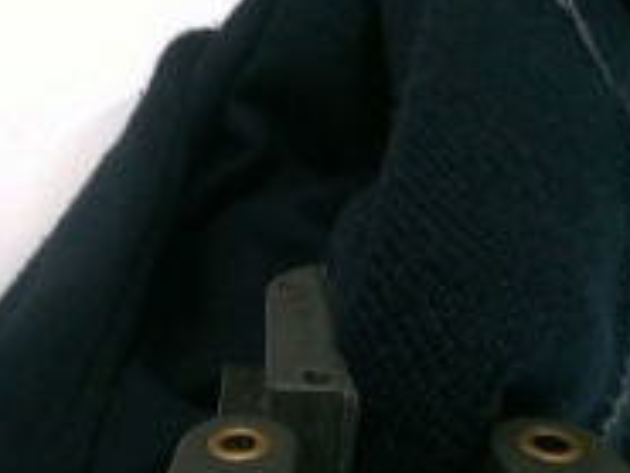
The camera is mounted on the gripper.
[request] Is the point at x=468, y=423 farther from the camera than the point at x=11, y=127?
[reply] no
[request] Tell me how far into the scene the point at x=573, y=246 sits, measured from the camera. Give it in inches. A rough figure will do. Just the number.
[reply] 4
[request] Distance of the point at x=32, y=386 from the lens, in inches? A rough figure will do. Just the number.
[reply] 7
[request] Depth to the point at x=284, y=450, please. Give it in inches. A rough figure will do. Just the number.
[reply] 3
